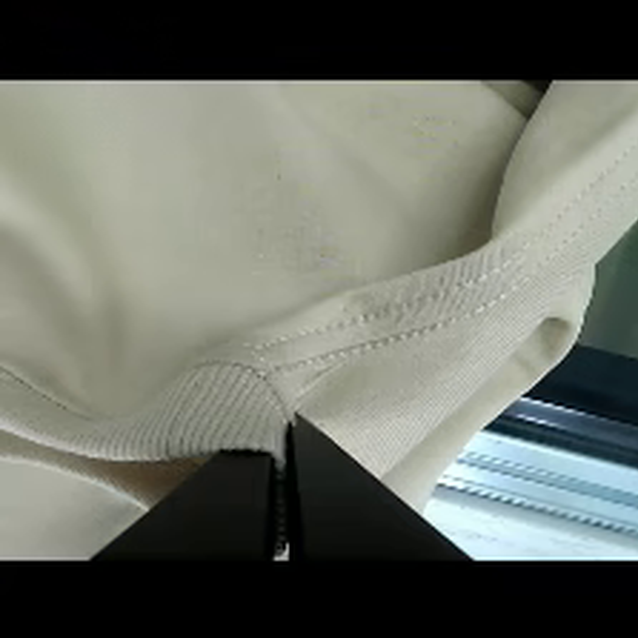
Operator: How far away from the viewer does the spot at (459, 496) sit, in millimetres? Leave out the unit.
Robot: 375
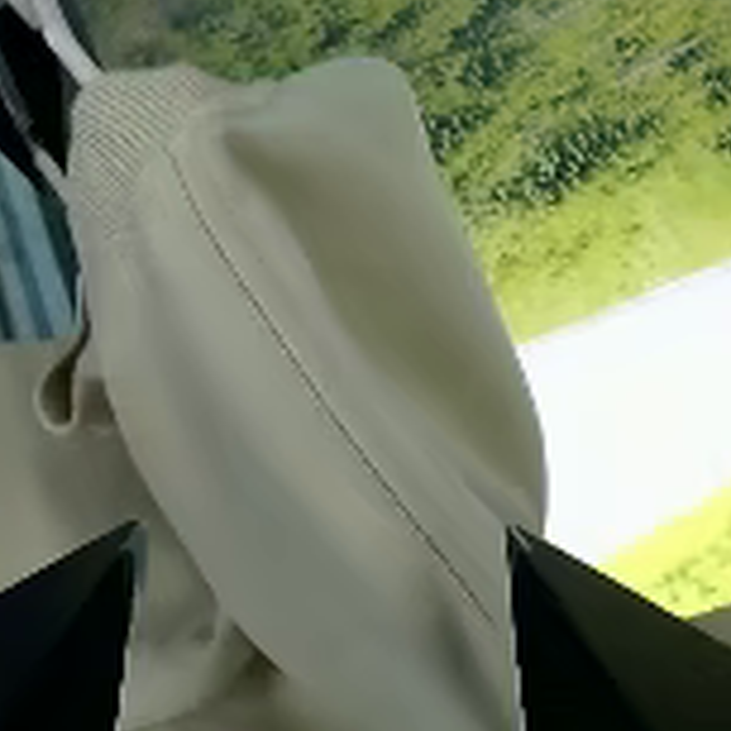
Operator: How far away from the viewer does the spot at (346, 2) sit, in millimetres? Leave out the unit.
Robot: 638
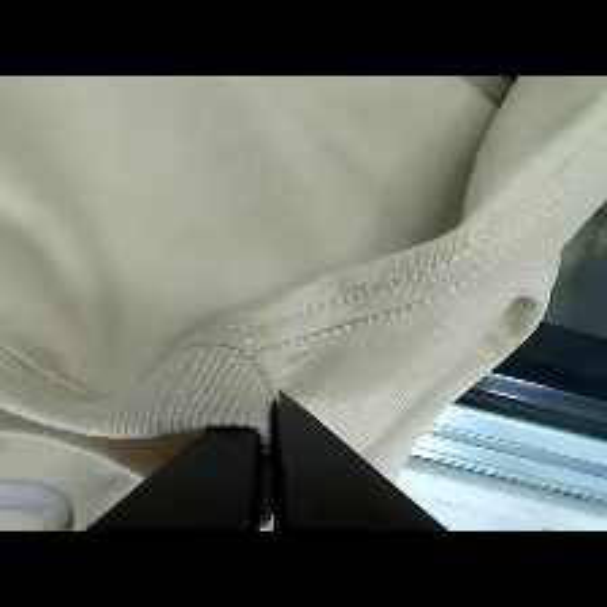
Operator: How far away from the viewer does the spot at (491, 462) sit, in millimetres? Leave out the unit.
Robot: 369
